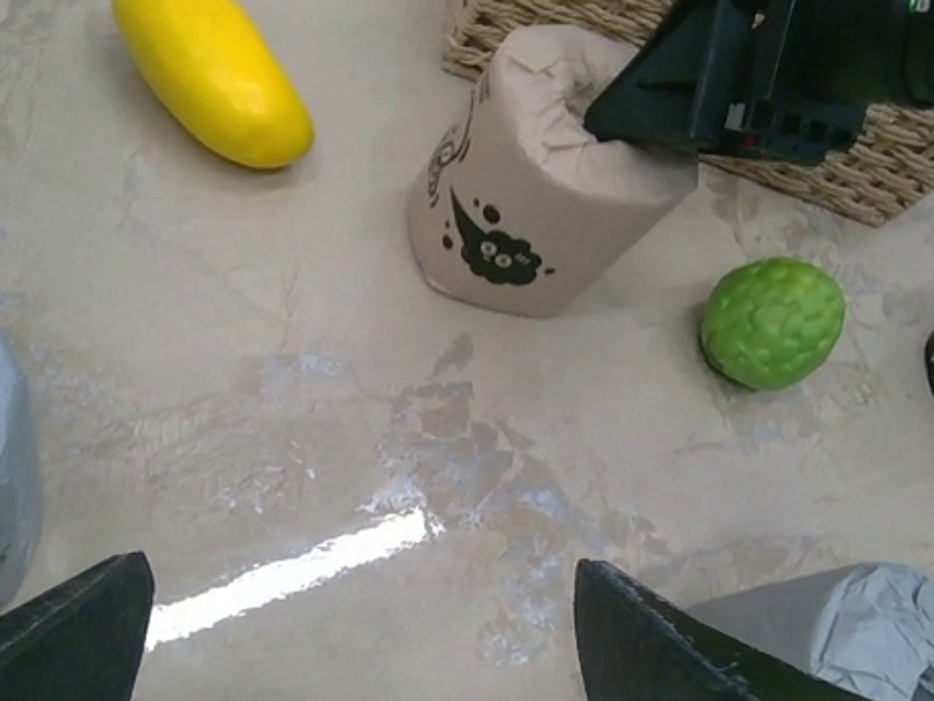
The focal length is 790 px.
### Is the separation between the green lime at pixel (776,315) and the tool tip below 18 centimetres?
no

